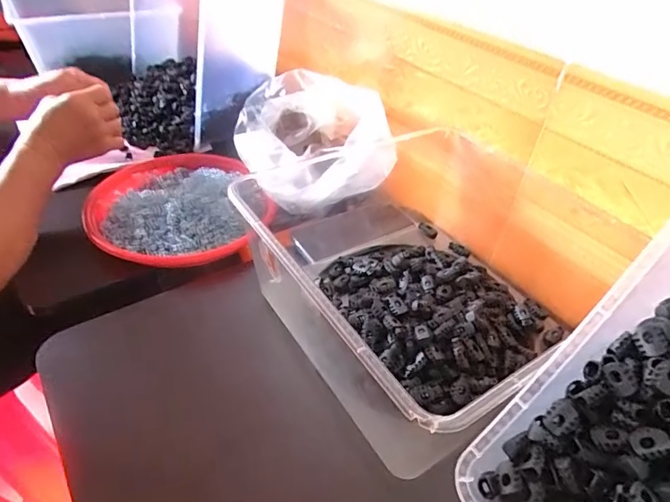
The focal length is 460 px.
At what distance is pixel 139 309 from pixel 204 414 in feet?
0.493

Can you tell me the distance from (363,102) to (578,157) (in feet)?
0.909

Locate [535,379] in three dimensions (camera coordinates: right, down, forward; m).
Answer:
(0.127, 0.082, 0.291)

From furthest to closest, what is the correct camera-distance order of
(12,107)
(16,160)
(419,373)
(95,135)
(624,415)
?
(12,107)
(95,135)
(16,160)
(419,373)
(624,415)

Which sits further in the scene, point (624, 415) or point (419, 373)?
point (419, 373)

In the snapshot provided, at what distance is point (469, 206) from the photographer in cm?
59.6

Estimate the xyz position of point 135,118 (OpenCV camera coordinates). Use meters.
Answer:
(-0.357, -0.238, 0.822)

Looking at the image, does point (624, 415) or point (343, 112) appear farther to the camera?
point (343, 112)

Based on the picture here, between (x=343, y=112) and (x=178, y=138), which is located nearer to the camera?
(x=343, y=112)

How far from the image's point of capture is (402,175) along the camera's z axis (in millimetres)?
619

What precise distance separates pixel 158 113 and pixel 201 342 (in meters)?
0.460

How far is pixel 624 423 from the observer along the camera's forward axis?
295mm

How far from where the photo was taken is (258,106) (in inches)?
29.32

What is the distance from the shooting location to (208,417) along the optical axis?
21.74 inches

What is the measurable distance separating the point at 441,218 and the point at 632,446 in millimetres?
383

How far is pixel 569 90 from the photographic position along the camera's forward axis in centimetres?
45.0

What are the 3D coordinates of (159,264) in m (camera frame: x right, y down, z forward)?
(-0.207, 0.016, 0.540)

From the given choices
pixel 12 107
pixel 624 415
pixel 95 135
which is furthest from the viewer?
pixel 12 107

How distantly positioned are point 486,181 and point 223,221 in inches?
13.05

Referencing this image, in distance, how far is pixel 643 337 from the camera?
310mm

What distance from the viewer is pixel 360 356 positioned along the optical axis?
0.299 meters

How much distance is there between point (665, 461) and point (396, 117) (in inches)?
19.72

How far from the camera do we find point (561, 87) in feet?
1.482
